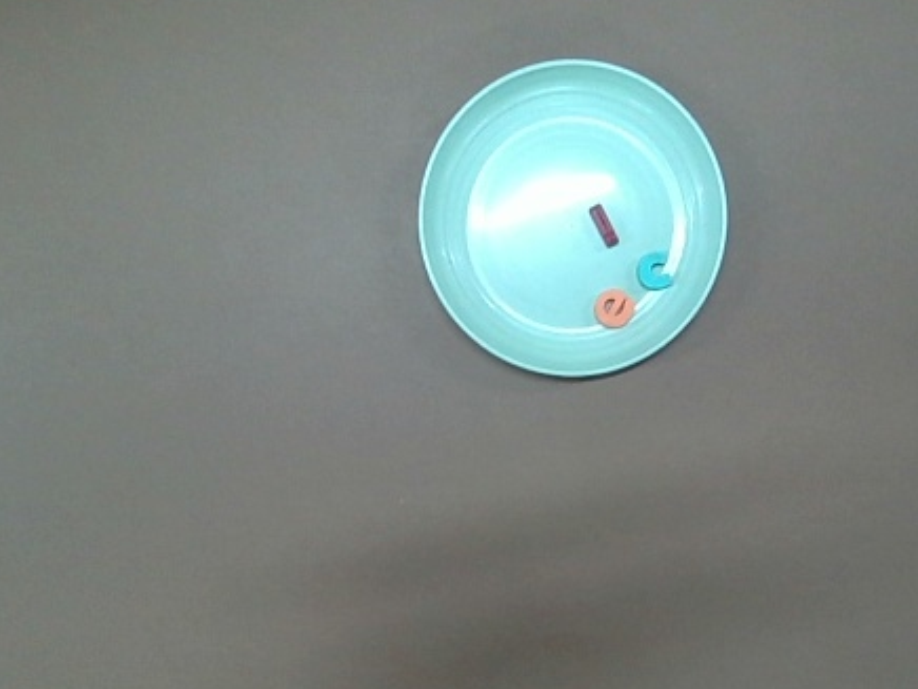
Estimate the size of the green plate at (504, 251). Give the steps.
True span: about 20.0 cm
Edges: (572, 60), (572, 378)
Span in pixels = 378 - 60 = 318 px
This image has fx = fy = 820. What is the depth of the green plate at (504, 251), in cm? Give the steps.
Distance from the camera = focal length * true span / span in pixels = 820 * 20.0 / 318 = 51.6 cm
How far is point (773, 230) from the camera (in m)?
0.55
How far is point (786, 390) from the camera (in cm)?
56.3
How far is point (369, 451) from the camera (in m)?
0.56
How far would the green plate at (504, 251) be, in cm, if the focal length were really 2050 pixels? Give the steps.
Distance from the camera = focal length * true span / span in pixels = 2050 * 20.0 / 318 = 128.9 cm
